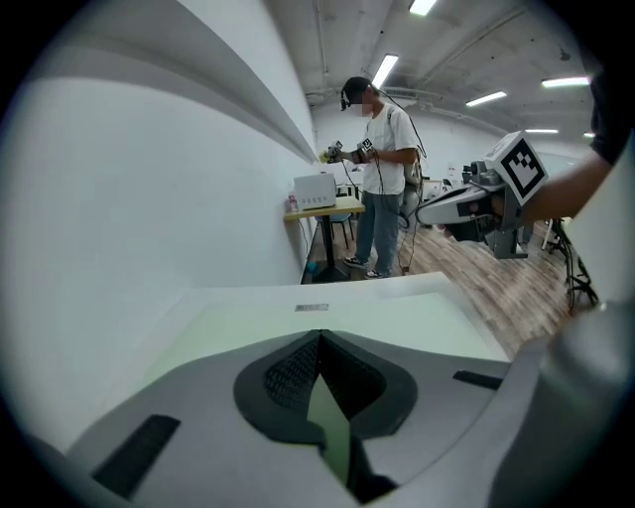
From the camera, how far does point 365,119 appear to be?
129.00 inches

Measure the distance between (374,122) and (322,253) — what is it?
160.9 centimetres

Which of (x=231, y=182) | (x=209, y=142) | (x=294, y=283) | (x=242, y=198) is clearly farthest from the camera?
(x=294, y=283)

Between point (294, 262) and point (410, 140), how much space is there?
1.266 meters

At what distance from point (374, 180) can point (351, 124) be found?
3.920 metres

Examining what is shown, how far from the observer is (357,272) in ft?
5.258

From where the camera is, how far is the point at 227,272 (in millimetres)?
501

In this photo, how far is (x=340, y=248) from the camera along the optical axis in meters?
2.163

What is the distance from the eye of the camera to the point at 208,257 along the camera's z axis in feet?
1.375

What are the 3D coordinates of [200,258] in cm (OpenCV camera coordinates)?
(-35.7, 1.6, 38.7)

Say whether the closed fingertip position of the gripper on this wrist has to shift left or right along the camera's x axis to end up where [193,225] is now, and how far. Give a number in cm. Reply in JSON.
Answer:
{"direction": "left", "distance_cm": 37.7}

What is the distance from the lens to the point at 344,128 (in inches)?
135.59

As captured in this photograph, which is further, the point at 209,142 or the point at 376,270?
the point at 376,270

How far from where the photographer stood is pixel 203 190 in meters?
0.402

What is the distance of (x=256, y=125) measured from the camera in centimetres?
74.0

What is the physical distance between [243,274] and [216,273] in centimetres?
15.3

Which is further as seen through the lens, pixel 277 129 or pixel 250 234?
pixel 277 129

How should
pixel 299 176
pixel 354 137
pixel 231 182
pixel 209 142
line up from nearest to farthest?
pixel 209 142, pixel 231 182, pixel 299 176, pixel 354 137

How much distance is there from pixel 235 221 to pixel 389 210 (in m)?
1.026

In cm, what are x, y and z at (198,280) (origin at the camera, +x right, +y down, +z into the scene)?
(-35.3, 8.0, 37.1)

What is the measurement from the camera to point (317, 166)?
3946 millimetres

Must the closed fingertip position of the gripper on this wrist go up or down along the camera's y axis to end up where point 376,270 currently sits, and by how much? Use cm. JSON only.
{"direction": "down", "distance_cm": 11.7}

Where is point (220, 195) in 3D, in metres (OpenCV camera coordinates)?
(-0.367, -0.216, 0.484)

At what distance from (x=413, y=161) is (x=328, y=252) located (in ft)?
3.614

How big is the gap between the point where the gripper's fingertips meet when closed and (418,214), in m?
0.205

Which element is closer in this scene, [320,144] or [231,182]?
[231,182]

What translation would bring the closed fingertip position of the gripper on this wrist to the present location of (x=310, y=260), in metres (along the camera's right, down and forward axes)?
(-0.117, 0.041, 1.844)
